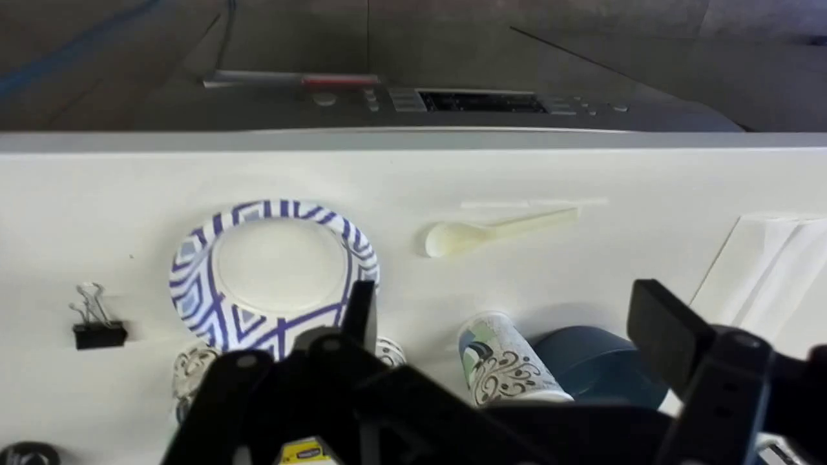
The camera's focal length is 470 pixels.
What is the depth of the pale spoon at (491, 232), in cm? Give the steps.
Actual size ≈ 13.8 cm
Edge pixels: (424, 242), (569, 221)
Size in pixels = √((569 − 424)² + (242 − 221)²) = 147 px
Depth = focal length × actual size ÷ size in pixels = 470 × 13.8 ÷ 147 = 44.1 cm
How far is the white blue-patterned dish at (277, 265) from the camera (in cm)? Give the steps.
Actual size ≈ 14.6 cm
Edge pixels: (184, 324), (352, 224)
Size in pixels = √((352 − 184)² + (324 − 224)²) = 196 px
Depth = focal length × actual size ÷ size in pixels = 470 × 14.6 ÷ 196 = 35.0 cm
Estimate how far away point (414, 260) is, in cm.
42.1
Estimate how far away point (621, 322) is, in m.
0.53
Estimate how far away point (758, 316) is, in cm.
58.5
